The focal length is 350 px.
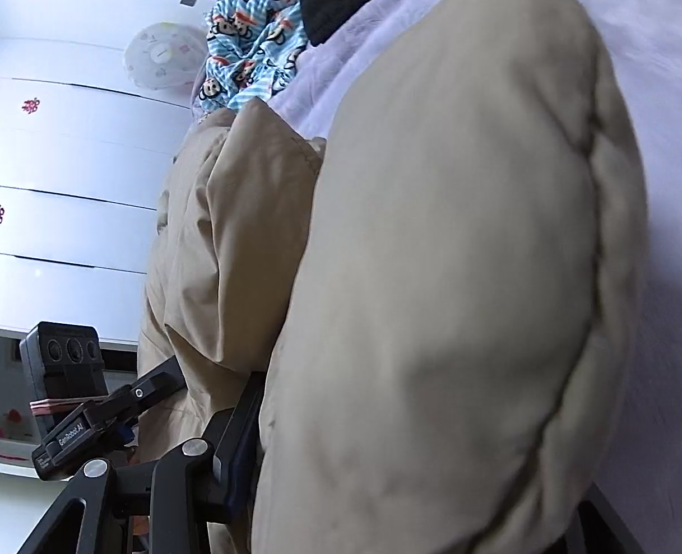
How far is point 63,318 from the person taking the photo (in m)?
1.416

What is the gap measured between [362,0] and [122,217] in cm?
182.2

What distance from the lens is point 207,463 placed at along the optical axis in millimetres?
70

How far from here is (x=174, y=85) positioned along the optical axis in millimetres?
1709

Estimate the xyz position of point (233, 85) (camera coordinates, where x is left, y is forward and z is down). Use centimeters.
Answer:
(22.6, 64.4, -41.9)

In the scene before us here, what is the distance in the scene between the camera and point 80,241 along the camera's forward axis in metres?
1.509

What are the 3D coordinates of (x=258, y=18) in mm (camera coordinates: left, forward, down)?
(175, 597, -581)

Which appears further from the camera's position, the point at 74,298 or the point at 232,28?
the point at 74,298

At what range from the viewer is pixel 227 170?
0.095 meters

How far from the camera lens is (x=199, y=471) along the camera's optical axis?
68 mm

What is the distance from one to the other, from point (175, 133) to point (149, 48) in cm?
61.6

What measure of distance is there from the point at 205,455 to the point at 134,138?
2258 millimetres

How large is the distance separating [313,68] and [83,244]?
1760mm

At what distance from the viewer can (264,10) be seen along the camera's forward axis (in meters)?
0.586

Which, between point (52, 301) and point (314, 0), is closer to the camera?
point (314, 0)

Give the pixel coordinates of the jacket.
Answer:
(451,278)

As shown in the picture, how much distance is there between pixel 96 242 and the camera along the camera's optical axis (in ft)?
5.126

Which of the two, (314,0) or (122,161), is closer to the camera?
(314,0)
